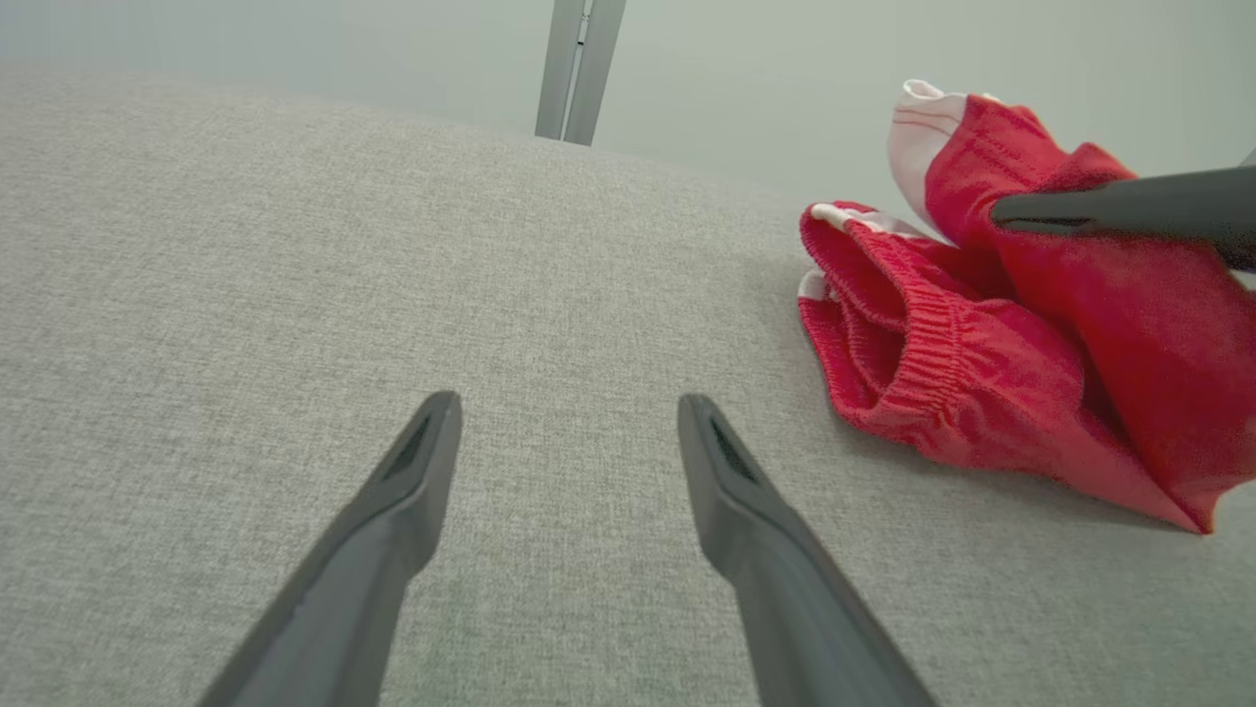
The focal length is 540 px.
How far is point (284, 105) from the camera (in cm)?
32.0
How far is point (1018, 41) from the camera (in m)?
0.606
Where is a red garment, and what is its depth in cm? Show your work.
Position in the image: (955, 375)
Opposite edges: (963, 466), (1024, 308)
Size in the image = √((1024 − 963)² + (466 − 308)²) = 169 px
Real size ≈ 5.7 cm
Depth = focal length × real size / size in the image = 540 × 5.7 / 169 = 18.2 cm
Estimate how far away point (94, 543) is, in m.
0.132
